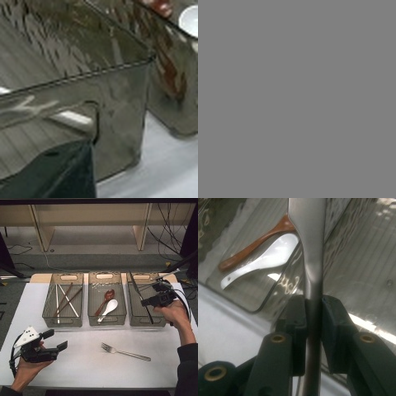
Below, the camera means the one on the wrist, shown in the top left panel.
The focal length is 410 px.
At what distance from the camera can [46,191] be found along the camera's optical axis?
3.11 inches

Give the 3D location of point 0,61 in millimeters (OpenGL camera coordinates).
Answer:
(-69, 27, -343)

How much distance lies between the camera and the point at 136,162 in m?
0.254

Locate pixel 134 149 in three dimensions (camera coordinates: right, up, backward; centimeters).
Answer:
(2.1, -2.9, -24.4)

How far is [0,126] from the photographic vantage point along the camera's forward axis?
0.188 metres

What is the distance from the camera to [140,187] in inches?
9.49

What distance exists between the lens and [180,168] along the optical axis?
10.02 inches

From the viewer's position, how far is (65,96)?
195mm

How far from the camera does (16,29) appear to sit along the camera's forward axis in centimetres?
38.5

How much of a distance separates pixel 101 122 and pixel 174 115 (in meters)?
0.073

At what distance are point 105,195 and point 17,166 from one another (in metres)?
0.053

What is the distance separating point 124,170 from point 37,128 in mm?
65

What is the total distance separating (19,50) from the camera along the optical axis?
0.358m

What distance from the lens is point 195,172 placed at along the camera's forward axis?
0.251m

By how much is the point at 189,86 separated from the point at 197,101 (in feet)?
0.045

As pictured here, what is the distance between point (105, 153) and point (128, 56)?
2.18 inches

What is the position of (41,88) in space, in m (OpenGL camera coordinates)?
(-0.023, 0.004, -0.186)
